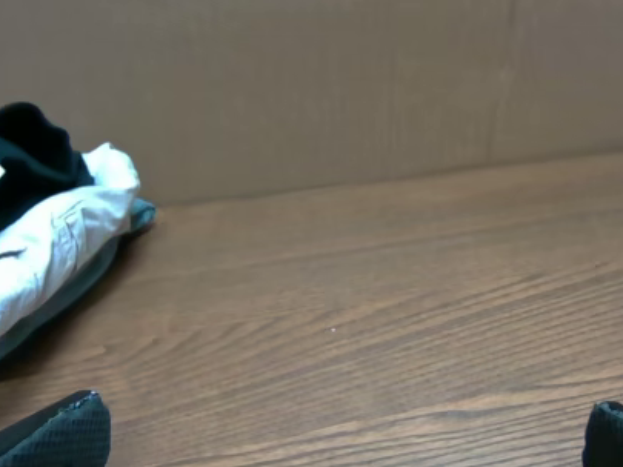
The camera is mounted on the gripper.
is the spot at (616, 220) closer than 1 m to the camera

Yep

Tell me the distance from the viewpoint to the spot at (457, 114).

I'd estimate 62.2 cm.

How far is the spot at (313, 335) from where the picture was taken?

Close to 38.7 cm.

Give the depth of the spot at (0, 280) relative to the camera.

Depth: 30.2 cm.

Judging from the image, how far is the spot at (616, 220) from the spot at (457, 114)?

Somewhere around 22.6 cm.

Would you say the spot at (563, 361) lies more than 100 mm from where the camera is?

Yep

